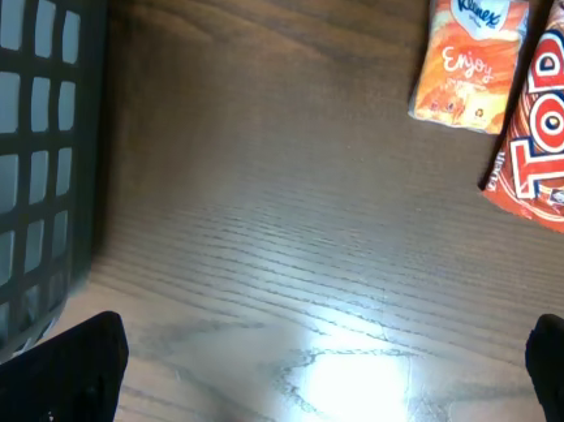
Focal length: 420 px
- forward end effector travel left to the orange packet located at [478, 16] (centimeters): 17.3
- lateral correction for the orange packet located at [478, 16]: right
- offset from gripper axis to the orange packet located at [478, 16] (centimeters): right by 8.4, then up by 5.6
